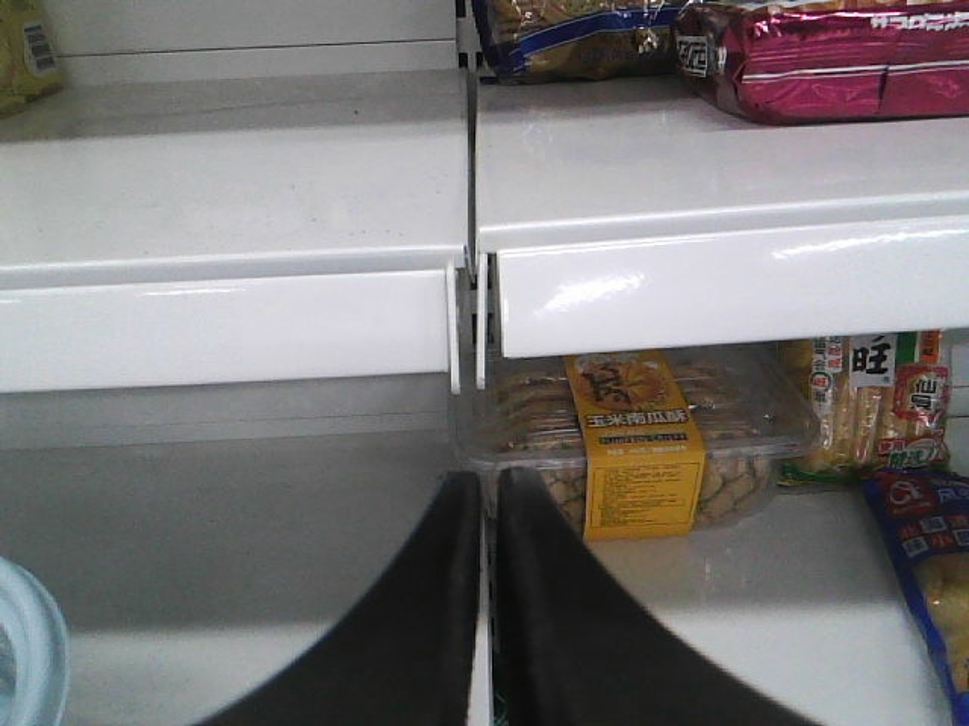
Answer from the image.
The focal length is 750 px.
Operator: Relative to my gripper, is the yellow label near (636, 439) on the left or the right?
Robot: right
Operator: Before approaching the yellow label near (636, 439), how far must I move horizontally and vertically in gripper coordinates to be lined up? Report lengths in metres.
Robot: 0.097 right / 0.159 down
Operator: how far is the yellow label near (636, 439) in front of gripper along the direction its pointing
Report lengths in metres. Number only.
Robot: 0.318
